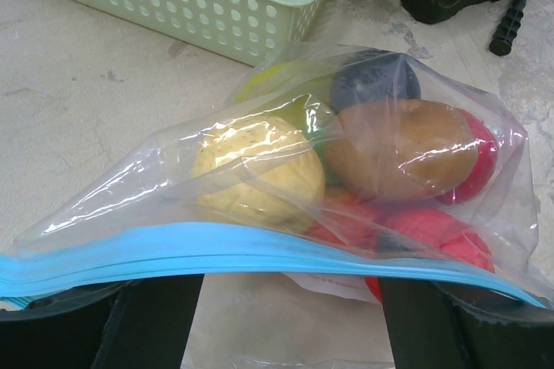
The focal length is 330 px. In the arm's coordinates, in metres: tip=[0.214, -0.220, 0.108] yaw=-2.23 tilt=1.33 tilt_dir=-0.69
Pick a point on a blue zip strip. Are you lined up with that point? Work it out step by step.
Blue zip strip: pixel (187, 248)
Going straight down, the gripper lands at: (277, 284)
Error right in the picture ≈ -0.031 m
Error up in the picture ≈ -0.023 m (measured parallel to the ground, though from here the point appears above the landing spot)
Picture right, in the arm's axes = (cos(yaw), sin(yaw)) = (cos(-2.23), sin(-2.23)) = (-0.612, -0.790)
Picture up, in the arm's axes = (-sin(yaw), cos(yaw)) = (0.790, -0.612)
Move = error right × picture right + error up × picture up = -0.031 × (-0.612, -0.790) + (-0.023) × (0.790, -0.612) = (0.001, 0.039) m
New position = tip + move = (0.214, -0.220) + (0.001, 0.039) = (0.215, -0.181) m
Distance to move = √(0.001² + 0.039²) = 0.039 m
Lined up (within 0.02 m)? 0.039 ≥ 0.02, so no
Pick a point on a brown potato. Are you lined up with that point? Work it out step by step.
Brown potato: pixel (404, 155)
Going straight down, the gripper lands at: (277, 284)
Error right in the picture ≈ 0.059 m
Error up in the picture ≈ 0.050 m
Picture right, in the arm's axes = (cos(yaw), sin(yaw)) = (cos(-2.23), sin(-2.23)) = (-0.612, -0.790)
Picture up, in the arm's axes = (-sin(yaw), cos(yaw)) = (0.790, -0.612)
Move = error right × picture right + error up × picture up = 0.059 × (-0.612, -0.790) + 0.050 × (0.790, -0.612) = (0.003, -0.077) m
New position = tip + move = (0.214, -0.220) + (0.003, -0.077) = (0.217, -0.297) m
Distance to move = √(0.003² + (-0.077)²) = 0.077 m
Lined up (within 0.02 m)? 0.077 ≥ 0.02, so no
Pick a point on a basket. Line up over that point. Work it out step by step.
Basket: pixel (237, 26)
Going straight down, the gripper lands at: (277, 284)
Error right in the picture ≈ -0.045 m
Error up in the picture ≈ 0.194 m
Picture right, in the arm's axes = (cos(yaw), sin(yaw)) = (cos(-2.23), sin(-2.23)) = (-0.612, -0.790)
Picture up, in the arm's axes = (-sin(yaw), cos(yaw)) = (0.790, -0.612)
Move = error right × picture right + error up × picture up = -0.045 × (-0.612, -0.790) + 0.194 × (0.790, -0.612) = (0.181, -0.083) m
New position = tip + move = (0.214, -0.220) + (0.181, -0.083) = (0.395, -0.303) m
Distance to move = √(0.181² + (-0.083)²) = 0.199 m
Lined up before the move (within 0.02 m)? 0.199 ≥ 0.02, so no
